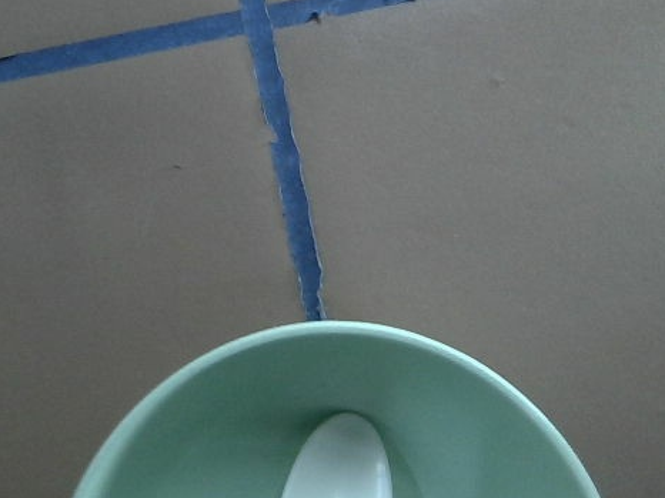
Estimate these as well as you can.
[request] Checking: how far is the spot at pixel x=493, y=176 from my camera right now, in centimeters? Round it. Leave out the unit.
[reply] 23
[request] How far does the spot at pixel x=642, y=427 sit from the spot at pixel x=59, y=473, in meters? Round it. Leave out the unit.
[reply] 0.19
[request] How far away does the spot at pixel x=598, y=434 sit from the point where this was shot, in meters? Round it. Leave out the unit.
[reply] 0.22
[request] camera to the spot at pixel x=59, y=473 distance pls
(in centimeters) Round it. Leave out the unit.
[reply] 21
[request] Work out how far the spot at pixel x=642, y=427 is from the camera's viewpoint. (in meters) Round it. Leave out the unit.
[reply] 0.22
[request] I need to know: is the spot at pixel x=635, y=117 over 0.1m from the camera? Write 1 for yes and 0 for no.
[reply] 1
